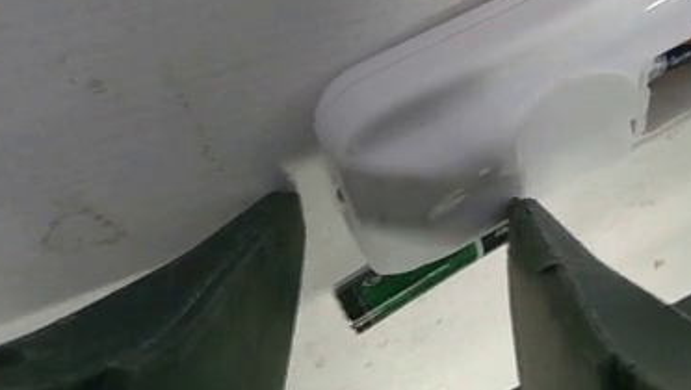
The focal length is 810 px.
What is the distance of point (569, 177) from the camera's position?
0.151 metres

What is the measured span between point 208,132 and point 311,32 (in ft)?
0.076

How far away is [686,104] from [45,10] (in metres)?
0.120

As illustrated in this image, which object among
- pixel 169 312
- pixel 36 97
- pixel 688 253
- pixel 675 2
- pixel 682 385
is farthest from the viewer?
pixel 688 253

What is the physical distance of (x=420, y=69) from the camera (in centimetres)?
12.9

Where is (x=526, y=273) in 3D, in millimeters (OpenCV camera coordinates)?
(27, 12, 120)

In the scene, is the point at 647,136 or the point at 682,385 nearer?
the point at 682,385

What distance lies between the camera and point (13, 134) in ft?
0.382

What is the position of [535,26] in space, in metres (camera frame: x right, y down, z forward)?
(0.032, -0.028, 0.130)

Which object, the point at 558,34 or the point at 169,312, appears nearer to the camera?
the point at 169,312

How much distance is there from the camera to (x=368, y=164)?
13.0 centimetres

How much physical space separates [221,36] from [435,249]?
0.194 feet

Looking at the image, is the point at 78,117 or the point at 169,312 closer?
the point at 169,312

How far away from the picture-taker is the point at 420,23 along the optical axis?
0.136 metres

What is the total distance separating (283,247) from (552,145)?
0.166 ft

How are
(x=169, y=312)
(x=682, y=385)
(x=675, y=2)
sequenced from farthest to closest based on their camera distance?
(x=675, y=2) > (x=169, y=312) > (x=682, y=385)

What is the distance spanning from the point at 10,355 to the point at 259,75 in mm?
61

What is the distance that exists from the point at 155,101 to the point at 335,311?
0.264ft

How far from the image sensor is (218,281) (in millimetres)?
102

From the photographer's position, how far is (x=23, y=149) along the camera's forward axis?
11.9 cm

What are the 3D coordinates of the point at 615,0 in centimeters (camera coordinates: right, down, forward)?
(4.6, -3.3, 13.1)

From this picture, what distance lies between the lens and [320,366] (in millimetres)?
203

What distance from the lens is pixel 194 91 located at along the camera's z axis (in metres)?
0.125
